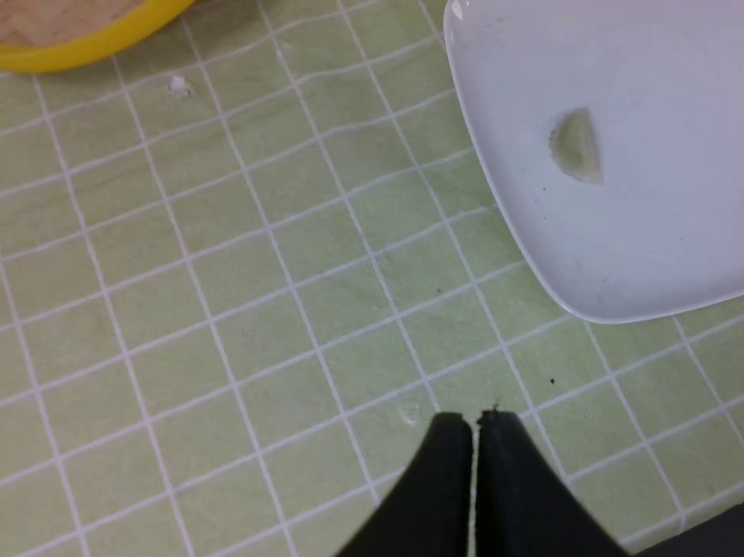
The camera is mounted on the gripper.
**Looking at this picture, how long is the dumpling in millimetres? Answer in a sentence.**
The longest visible dimension of the dumpling is 43 mm.

